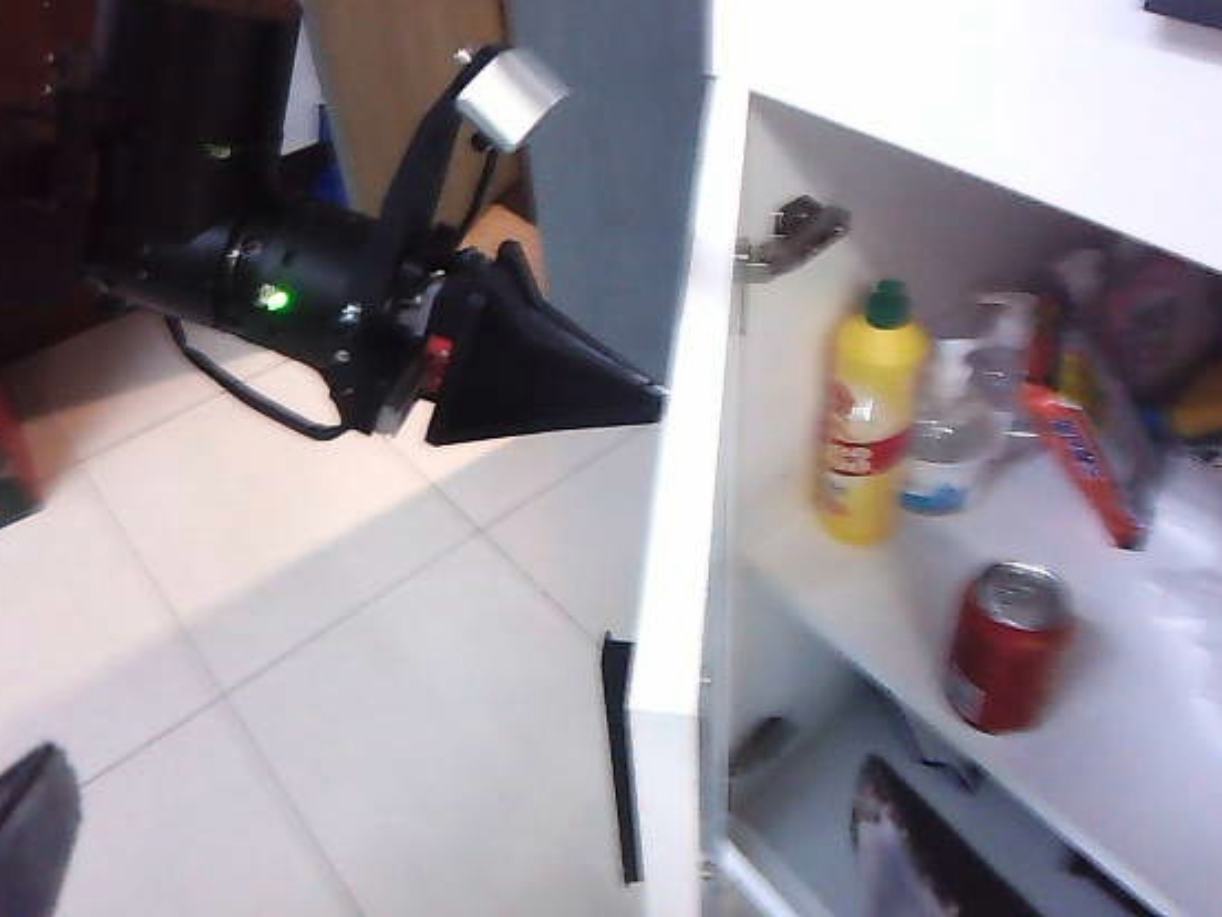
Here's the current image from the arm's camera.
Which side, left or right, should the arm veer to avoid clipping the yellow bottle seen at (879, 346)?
left
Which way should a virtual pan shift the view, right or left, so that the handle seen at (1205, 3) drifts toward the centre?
right
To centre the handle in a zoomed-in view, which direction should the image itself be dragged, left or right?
left
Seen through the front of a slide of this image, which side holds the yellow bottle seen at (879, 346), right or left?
right
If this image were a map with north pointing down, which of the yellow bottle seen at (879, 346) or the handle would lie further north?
the yellow bottle
